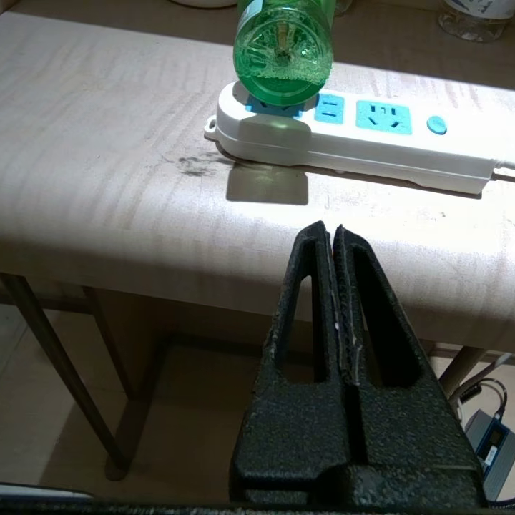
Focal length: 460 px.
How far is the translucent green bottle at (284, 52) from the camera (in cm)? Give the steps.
True span ≈ 4.3 cm
Edges: (234, 52), (332, 52)
Span in the image = 332 - 234 = 98 px
Distance = focal length · true span / span in the image = 460 · 4.3 / 98 = 20.2 cm
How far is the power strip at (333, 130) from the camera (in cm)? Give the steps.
True span ≈ 16.1 cm
Edges: (216, 113), (487, 154)
Span in the image = √((487 - 216)² + (154 - 113)²) = 274 px
Distance = focal length · true span / span in the image = 460 · 16.1 / 274 = 27.0 cm
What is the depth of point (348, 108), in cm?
28.3
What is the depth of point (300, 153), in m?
0.279
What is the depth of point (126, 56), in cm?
36.2
